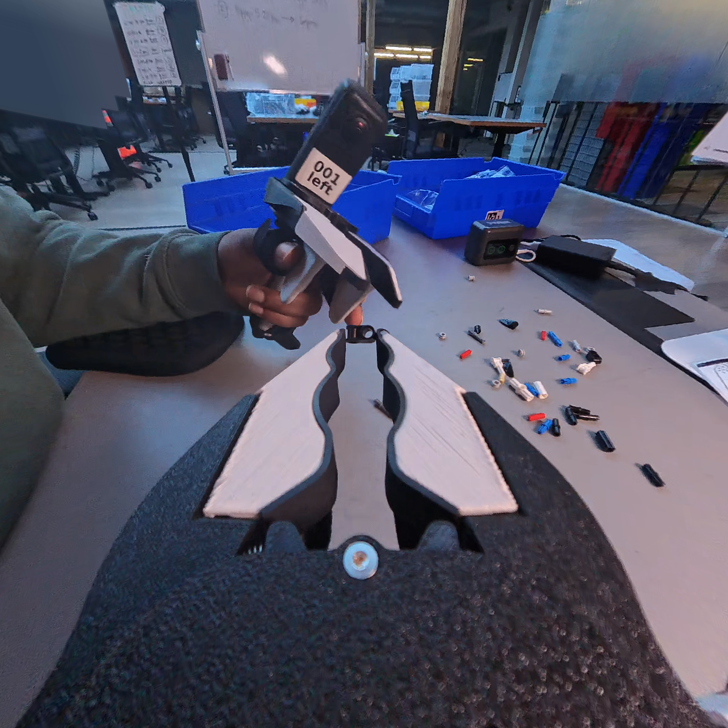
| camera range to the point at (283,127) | 2544 mm |
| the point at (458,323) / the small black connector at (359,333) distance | 252 mm |
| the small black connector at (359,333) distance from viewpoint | 148 mm |
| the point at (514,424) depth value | 254 mm |
